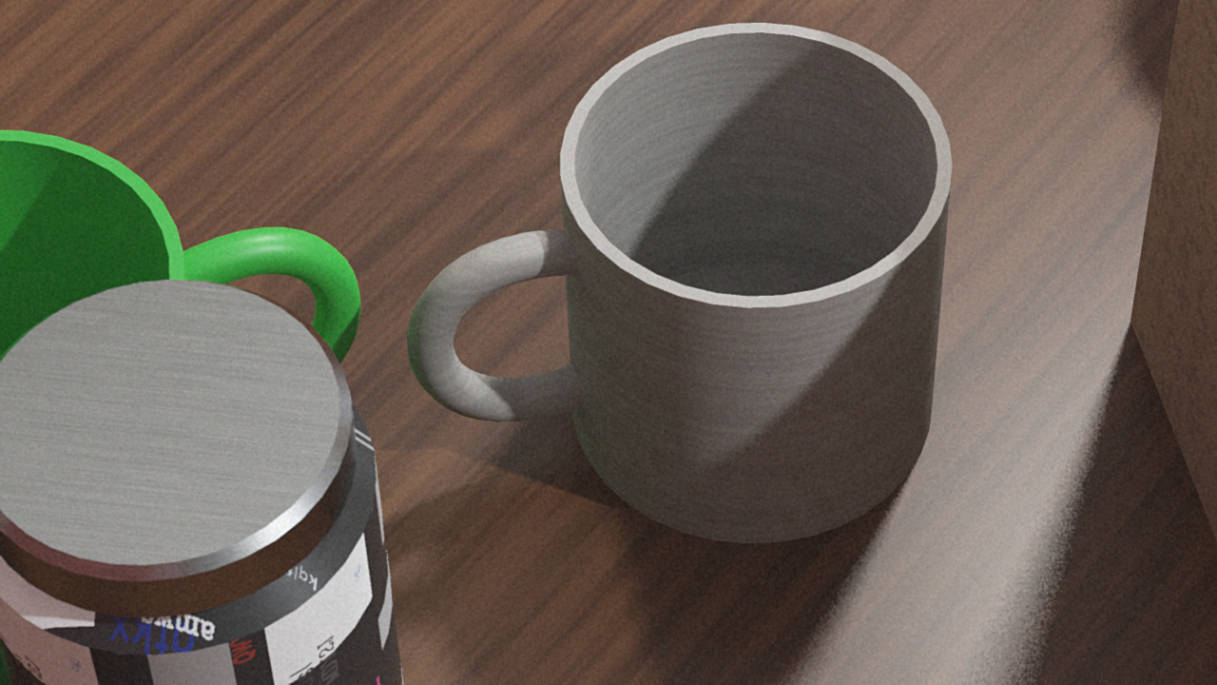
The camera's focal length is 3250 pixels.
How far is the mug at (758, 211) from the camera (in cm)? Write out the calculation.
Actual span ≈ 11.2 cm
Edges: (609, 487), (850, 41)
Span in the image = √((850 − 609)² + (487 − 41)²) = 507 px
Distance from the camera = focal length × actual span ÷ span in the image = 3250 × 11.2 ÷ 507 = 71.8 cm
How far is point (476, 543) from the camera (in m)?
0.72
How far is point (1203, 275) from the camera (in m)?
0.69
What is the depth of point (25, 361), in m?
0.60
